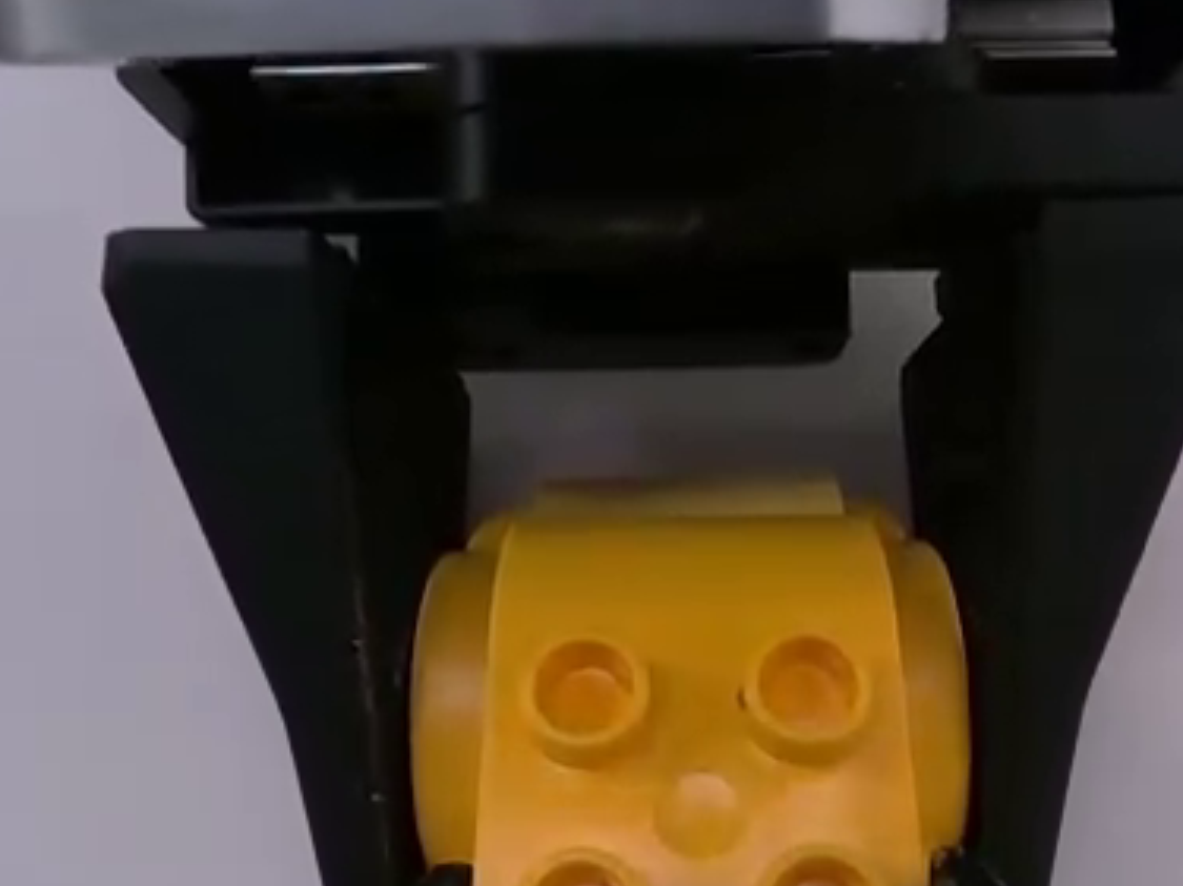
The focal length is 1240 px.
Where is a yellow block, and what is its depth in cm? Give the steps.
Location: (695, 745)
Edges: (427, 851), (932, 851)
Size in the image = 932 - 427 = 505 px
Actual size ≈ 3.9 cm
Distance from the camera = focal length × actual size / size in the image = 1240 × 3.9 / 505 = 9.6 cm
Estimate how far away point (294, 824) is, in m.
0.147
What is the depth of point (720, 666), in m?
0.095
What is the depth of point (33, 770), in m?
0.151
